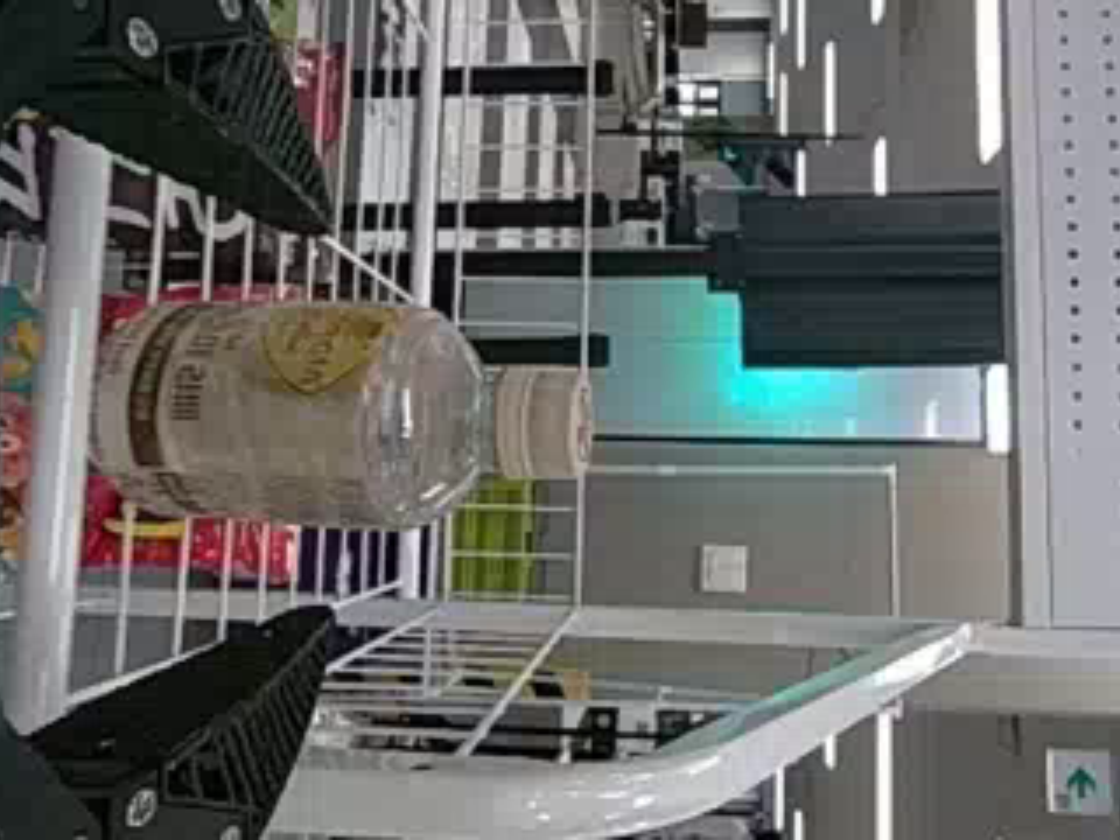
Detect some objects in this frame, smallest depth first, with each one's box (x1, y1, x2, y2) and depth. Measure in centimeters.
- clear plastic bottle: [91, 301, 592, 528], 18.7 cm
- green exit sign: [1046, 749, 1116, 816], 261.7 cm

